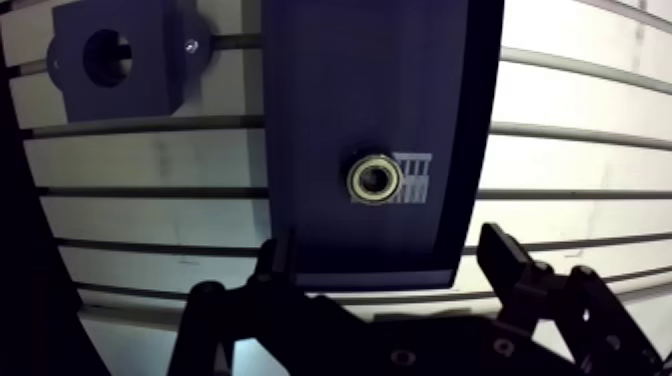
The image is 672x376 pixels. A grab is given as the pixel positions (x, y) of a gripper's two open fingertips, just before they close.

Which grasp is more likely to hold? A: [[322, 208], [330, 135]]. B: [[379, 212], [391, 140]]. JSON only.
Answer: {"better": "B", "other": "misses"}

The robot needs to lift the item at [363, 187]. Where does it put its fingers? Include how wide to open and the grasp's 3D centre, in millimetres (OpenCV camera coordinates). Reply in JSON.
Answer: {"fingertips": [[331, 188], [417, 165]], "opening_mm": 56, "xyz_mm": [33, -9, 239]}

